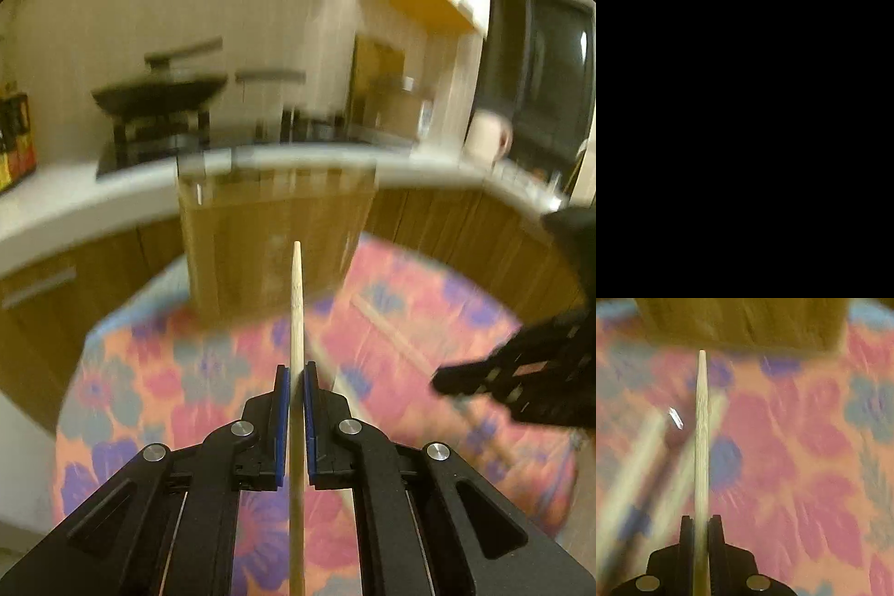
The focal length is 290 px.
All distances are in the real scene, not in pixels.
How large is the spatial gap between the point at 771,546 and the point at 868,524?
0.067 m

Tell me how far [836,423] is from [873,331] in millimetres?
123

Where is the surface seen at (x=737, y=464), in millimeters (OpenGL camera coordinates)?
(-5, -12, -202)

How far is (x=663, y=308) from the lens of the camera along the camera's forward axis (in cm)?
21.9

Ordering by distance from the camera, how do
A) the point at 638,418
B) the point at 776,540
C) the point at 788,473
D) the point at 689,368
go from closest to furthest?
the point at 776,540, the point at 788,473, the point at 638,418, the point at 689,368

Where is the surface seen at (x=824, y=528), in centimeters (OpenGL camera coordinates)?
(5.3, -5.1, -17.9)

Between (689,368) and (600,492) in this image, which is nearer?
(600,492)

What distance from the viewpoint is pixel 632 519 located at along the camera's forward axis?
0.183 meters

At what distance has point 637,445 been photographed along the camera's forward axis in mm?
212

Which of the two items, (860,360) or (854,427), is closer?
(854,427)

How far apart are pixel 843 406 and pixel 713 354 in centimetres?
11.9

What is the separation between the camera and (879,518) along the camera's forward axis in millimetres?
180

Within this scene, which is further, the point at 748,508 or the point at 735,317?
the point at 735,317

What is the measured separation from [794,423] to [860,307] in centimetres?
17.1

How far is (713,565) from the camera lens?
0.088m

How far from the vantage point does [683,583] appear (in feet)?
0.258

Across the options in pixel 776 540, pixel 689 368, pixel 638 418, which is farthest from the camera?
pixel 689 368

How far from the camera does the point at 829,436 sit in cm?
20.9

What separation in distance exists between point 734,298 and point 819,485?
0.146m

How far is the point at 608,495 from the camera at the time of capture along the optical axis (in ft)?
0.636

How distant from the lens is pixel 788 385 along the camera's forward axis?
0.230m

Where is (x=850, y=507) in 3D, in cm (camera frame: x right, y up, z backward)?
(7.1, -4.0, -18.4)

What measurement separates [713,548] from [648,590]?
2.9 centimetres
